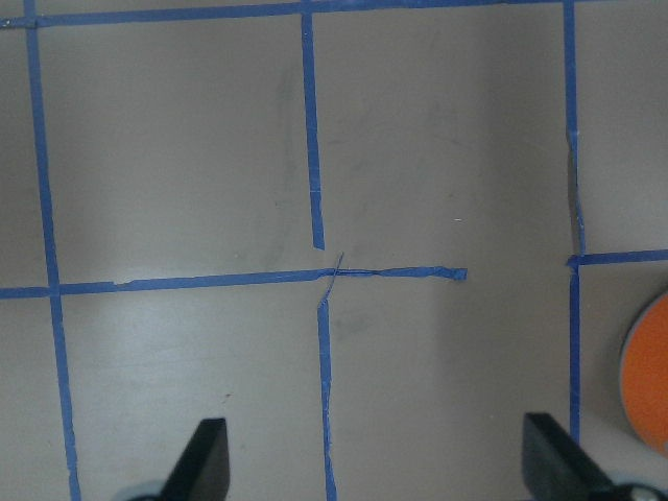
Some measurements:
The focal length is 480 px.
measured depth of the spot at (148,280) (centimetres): 44.6
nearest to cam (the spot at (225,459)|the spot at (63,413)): spot at (225,459)
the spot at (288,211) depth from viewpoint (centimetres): 44.5
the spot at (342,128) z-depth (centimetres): 44.1
